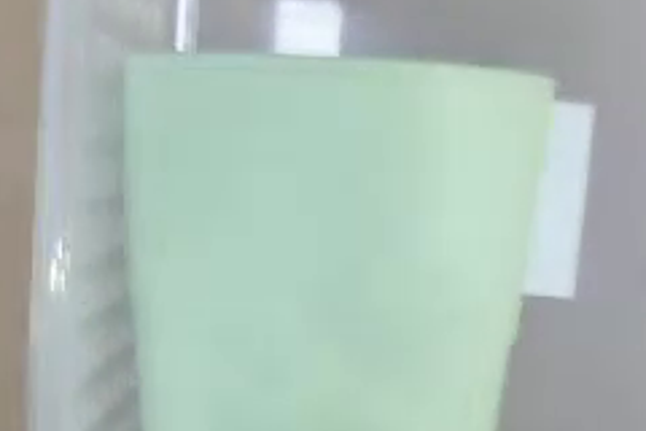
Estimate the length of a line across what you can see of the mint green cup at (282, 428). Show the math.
Real size ≈ 6.7 cm
Edges: (141, 428), (496, 428)
Apparent size = 496 - 141 = 355 px
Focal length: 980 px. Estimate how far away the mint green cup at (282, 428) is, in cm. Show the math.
Depth = focal length · real size / apparent size = 980 · 6.7 / 355 = 18.5 cm
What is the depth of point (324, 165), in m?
0.152
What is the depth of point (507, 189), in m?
0.163
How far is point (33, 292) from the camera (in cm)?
26.0
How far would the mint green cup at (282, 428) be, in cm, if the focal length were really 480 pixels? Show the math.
Depth = focal length · real size / apparent size = 480 · 6.7 / 355 = 9.1 cm
